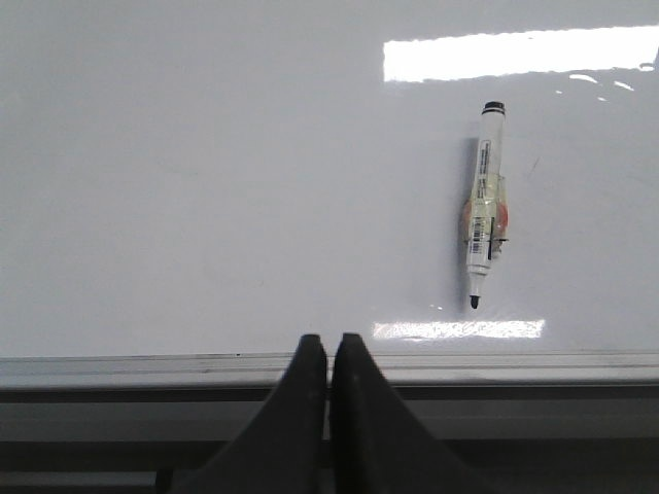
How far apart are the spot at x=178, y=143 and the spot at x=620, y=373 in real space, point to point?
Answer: 13 inches
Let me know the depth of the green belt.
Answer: Not in frame
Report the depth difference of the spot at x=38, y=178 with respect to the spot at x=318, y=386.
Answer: 11 inches
